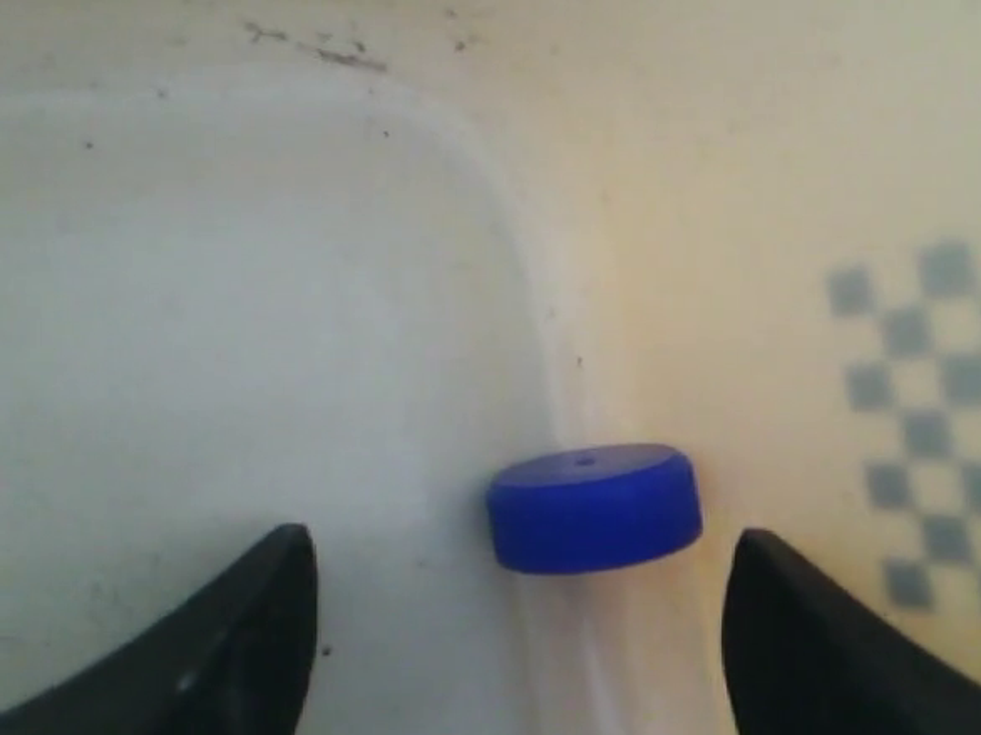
Q: How far do I shift left or right to line up with the blue-capped tube seen at (595,508)? Tell me briefly.
A: Around 0.9 centimeters to the right.
Q: In the robot's wrist image, does the tool tip move up or down to aim at the blue-capped tube seen at (595,508)? Tell me briefly.
A: In the picture, up.
